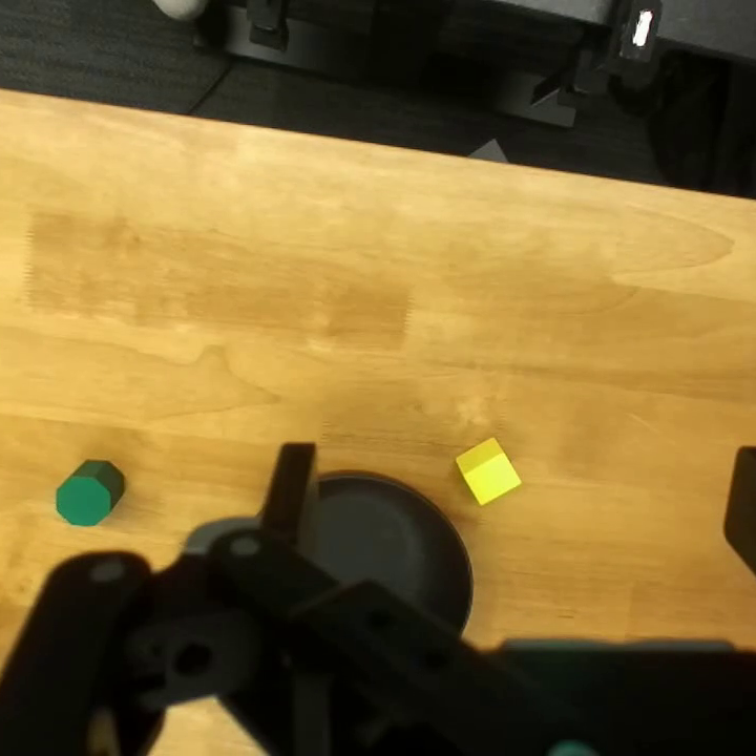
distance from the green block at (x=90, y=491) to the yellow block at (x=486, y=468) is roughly 0.280 m
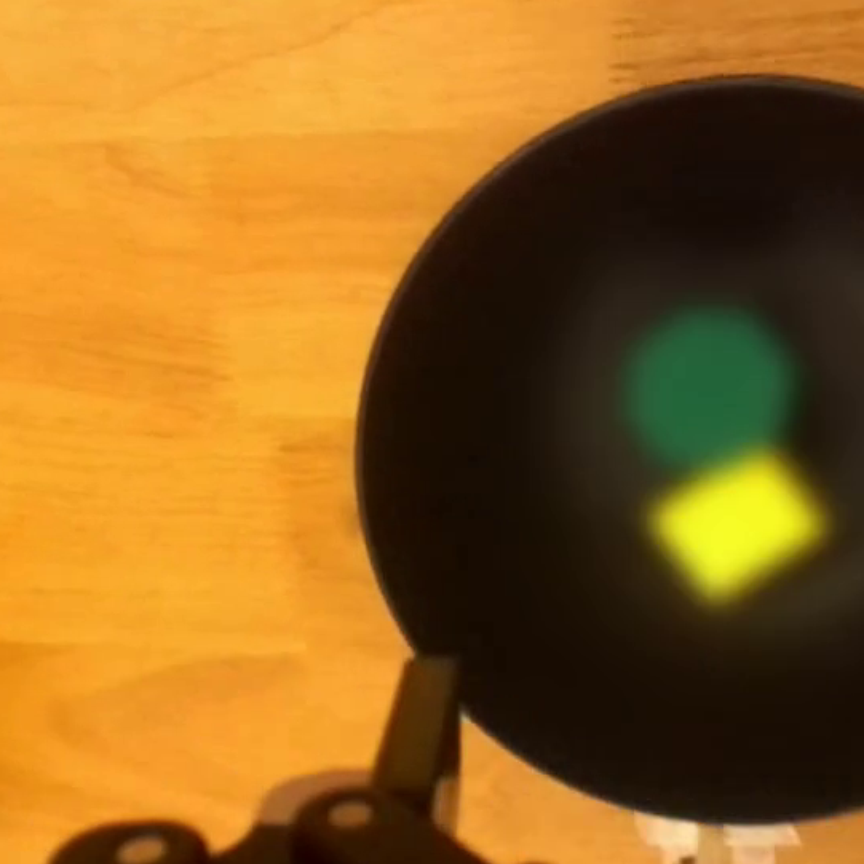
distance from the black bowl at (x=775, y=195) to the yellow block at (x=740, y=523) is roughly 0.090 m
